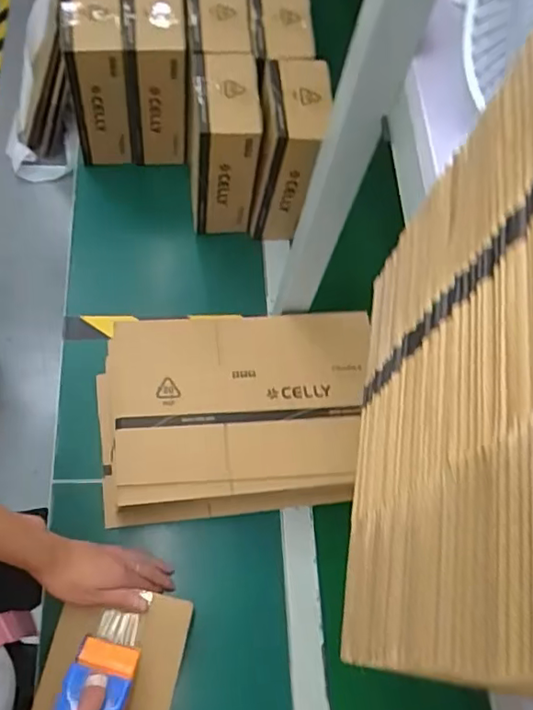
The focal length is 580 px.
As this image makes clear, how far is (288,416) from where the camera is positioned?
725 millimetres

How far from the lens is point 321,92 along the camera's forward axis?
836 millimetres

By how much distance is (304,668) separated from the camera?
27.46 inches

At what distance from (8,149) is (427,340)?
2.26 meters

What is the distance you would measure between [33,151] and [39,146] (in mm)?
32

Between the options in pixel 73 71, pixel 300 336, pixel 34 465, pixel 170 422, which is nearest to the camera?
pixel 170 422

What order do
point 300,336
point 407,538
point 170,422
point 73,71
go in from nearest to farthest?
point 407,538
point 170,422
point 300,336
point 73,71

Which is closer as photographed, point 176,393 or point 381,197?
point 381,197

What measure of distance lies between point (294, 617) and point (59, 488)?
1.148 feet

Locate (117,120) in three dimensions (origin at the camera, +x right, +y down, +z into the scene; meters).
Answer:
(-0.239, -0.368, 0.937)

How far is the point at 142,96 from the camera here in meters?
0.90

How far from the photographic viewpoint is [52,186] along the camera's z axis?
6.784ft

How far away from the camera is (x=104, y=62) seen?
0.85 metres

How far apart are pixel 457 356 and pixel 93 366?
0.67 m

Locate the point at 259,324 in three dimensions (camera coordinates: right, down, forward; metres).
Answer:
(-0.011, -0.038, 0.786)

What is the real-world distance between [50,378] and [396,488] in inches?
60.53

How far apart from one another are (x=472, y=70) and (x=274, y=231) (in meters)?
0.59

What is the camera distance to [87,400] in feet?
2.62

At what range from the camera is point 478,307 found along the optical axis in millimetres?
222

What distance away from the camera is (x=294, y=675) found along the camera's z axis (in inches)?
27.44

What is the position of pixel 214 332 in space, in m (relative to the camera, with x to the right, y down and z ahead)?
(-0.071, -0.029, 0.780)

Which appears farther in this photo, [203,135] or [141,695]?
[203,135]

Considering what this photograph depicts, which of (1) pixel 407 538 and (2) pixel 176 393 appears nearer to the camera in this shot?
(1) pixel 407 538
